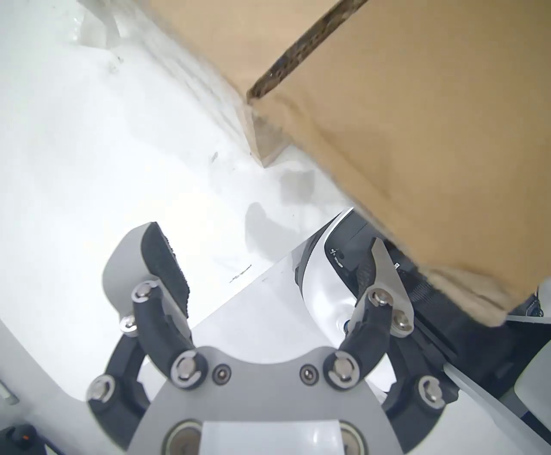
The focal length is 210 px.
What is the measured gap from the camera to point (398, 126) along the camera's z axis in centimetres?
7.2

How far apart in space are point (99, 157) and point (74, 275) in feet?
0.545

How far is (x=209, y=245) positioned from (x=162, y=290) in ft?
0.598

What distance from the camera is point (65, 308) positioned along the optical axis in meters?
0.278

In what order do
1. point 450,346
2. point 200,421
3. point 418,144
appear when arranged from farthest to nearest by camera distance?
point 450,346
point 418,144
point 200,421

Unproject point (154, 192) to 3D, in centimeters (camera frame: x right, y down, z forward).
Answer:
(-14.2, -4.6, 25.4)

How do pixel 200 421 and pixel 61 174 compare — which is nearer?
pixel 200 421

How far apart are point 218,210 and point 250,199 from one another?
0.137 feet

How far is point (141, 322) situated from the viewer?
72 millimetres

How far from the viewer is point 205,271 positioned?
0.876ft

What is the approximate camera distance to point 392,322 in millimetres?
82

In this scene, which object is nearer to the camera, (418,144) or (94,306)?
(418,144)

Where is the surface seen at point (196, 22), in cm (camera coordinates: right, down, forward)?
(-3.4, -9.8, 9.1)

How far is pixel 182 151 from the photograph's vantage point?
9.72 inches

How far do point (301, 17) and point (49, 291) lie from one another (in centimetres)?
42.3

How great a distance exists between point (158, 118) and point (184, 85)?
0.050 m

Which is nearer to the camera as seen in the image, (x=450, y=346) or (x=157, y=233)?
(x=157, y=233)

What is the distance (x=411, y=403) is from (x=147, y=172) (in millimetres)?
301

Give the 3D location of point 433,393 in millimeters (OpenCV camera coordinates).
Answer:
(55, 54, 63)

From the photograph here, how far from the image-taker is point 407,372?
0.233 feet

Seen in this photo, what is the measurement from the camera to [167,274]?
0.313 ft

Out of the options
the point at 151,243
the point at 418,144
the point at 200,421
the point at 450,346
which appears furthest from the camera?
the point at 450,346

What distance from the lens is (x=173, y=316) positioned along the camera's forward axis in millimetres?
81
